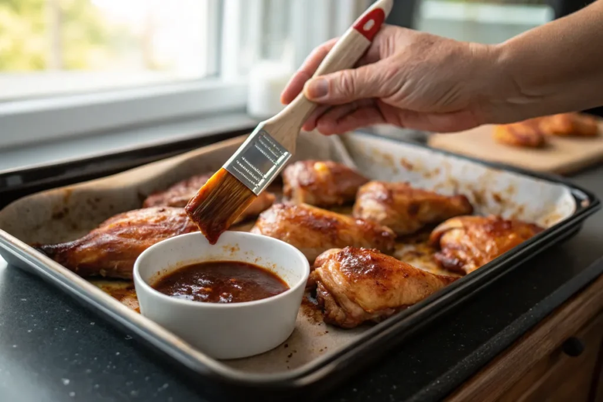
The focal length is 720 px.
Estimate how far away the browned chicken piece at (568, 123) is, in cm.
90.1
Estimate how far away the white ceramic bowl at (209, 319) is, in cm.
37.5
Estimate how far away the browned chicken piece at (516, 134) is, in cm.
84.0
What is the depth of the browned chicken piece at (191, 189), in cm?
58.1
